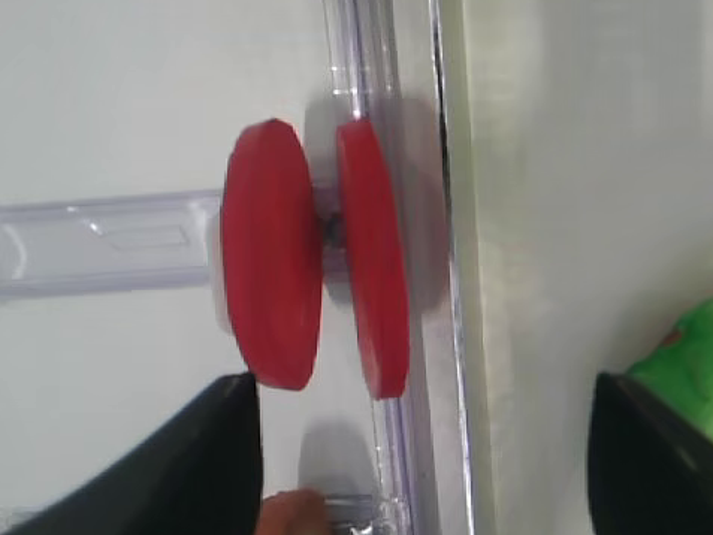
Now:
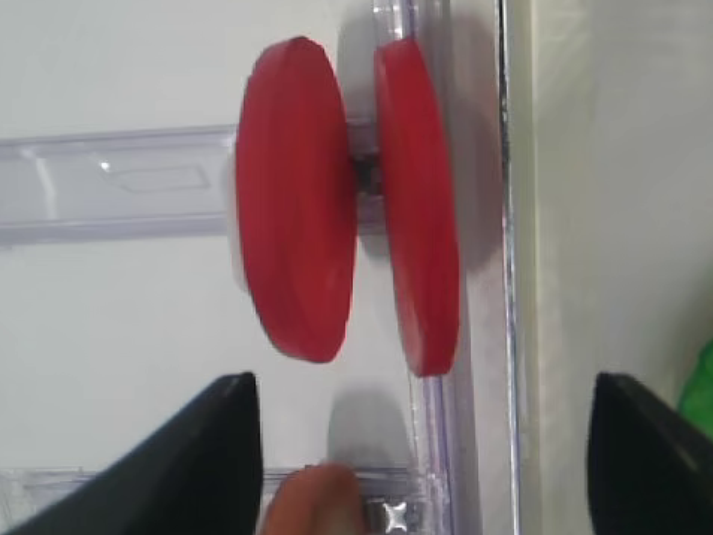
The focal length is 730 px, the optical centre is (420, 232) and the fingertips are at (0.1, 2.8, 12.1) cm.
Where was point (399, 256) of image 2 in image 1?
[359, 298]
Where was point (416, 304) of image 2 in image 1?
[373, 336]
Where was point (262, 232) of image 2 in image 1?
[246, 276]
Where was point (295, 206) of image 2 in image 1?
[271, 256]
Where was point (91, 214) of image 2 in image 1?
[82, 270]
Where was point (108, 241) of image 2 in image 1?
[97, 294]
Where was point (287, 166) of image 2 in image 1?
[265, 223]
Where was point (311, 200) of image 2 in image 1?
[284, 252]
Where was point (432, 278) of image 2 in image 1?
[387, 312]
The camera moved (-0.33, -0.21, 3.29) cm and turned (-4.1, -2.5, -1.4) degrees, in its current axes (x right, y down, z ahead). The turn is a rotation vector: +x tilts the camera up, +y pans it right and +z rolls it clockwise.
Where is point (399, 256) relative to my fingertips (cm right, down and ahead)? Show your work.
In image 1: (359, 298)
Lens distortion: small, but there's too little parallax to triangulate reliably
Depth by eye ≈ 16.3 cm
Right of the camera = (x − centre x) × depth / focal length = (399 − 420) × 16.3 / 730 = -0.5 cm
Down from the camera = (y − centre y) × depth / focal length = (256 − 232) × 16.3 / 730 = 0.5 cm
From the fingertips = (right, down, depth) − fingertips = (-0.5, 0.5, 16.3) − (0.1, 2.8, 12.1) = (-0.6, -2.3, 4.2) cm
Between the fingers? no
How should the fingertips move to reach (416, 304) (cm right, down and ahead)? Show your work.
In image 1: (373, 336)
Lens distortion: small
Without the rotation = (373, 336) rotated by (4.1, 2.5, 1.4) degrees = (403, 282)
Shift in y = 282 − 304 = -22 px
Pixels from centre = 282 − 232 = 50 px
Depth = (focal length × move down − pixels from centre × move ahead) / shift = (730 × (-0.21) − 50 × 3.29) / (-22) = (-153.3 − 164.5) / (-22) = -317.8 / (-22) = 14.4 cm
Right of the camera = (x − centre x) × depth / focal length = (416 − 420) × 14.4 / 730 = -0.1 cm
Down from the camera = (y − centre y) × depth / focal length = (304 − 232) × 14.4 / 730 = 1.4 cm
From the fingertips = (right, down, depth) − fingertips = (-0.1, 1.4, 14.4) − (0.1, 2.8, 12.1) = (-0.2, -1.4, 2.3) cm
Between the fingers? no
